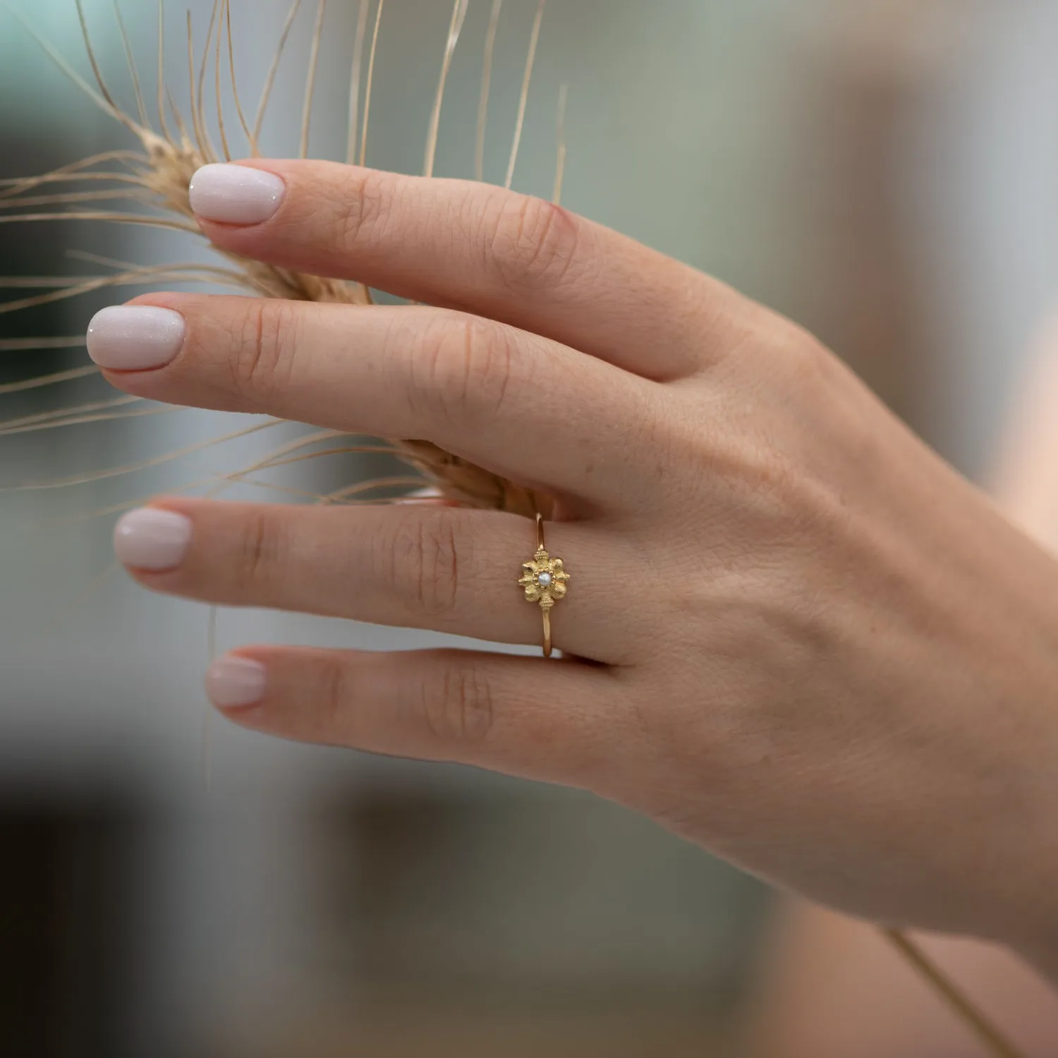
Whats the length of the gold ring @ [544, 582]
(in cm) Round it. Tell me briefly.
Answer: It's 2 cm long.
